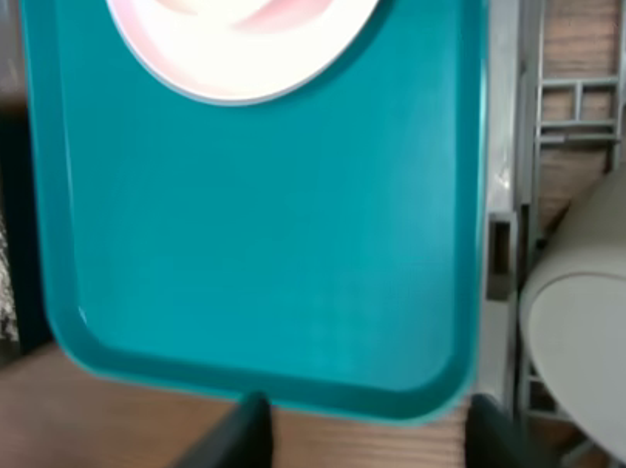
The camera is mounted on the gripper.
Q1. Which way, and how far, should the hand shift sideways to be centered on the teal tray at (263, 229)? Tell me briefly.
A1. About 6.4 cm left.

